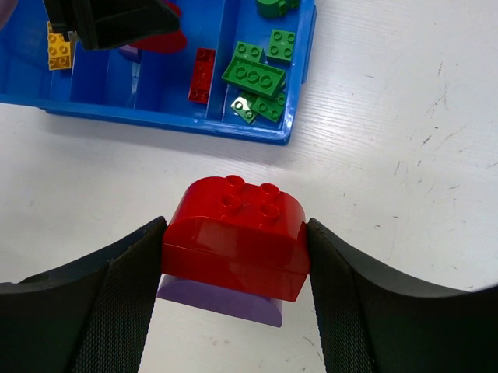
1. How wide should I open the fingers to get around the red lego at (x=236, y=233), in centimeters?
5.6 centimeters
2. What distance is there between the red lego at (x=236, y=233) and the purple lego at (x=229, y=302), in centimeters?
4.3 centimeters
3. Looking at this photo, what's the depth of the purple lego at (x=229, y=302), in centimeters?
14.4 centimeters
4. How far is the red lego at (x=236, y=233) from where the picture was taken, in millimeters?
121 millimeters
